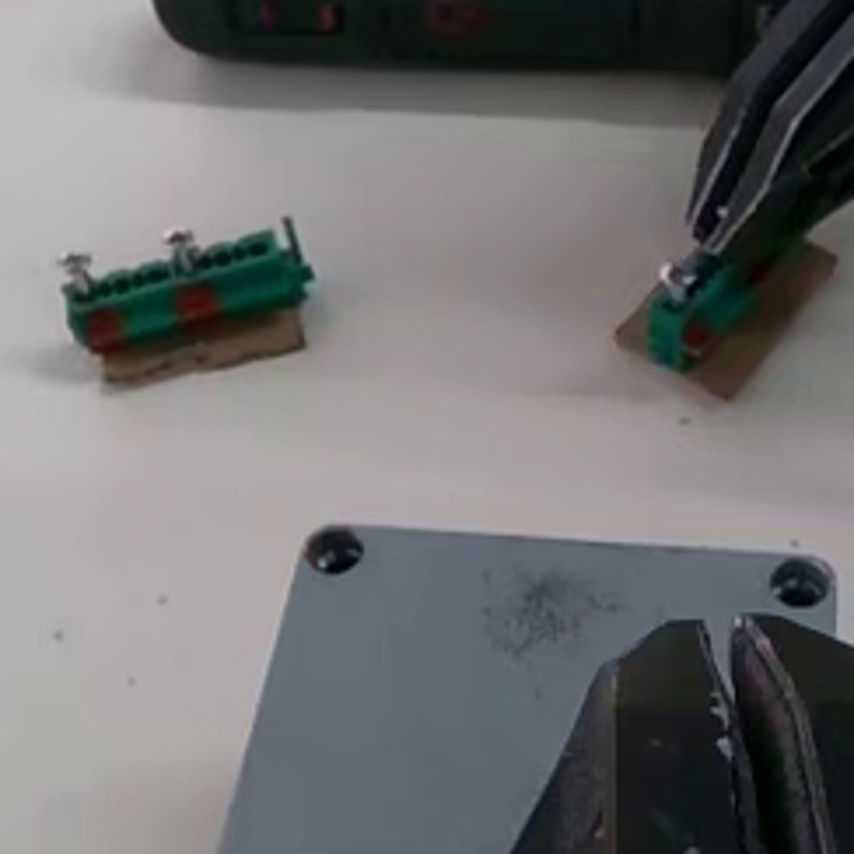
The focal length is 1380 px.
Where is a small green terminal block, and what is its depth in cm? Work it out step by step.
Location: (250, 278)
Edge pixels: (68, 308), (301, 259)
Span in pixels = sqrt((301 - 68)**2 + (308 - 259)**2) = 238 px
True span ~ 4.7 cm
Depth = focal length * true span / span in pixels = 1380 * 4.7 / 238 = 27.3 cm
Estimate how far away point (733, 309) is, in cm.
27.0
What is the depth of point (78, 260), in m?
0.27
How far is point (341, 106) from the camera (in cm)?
32.8
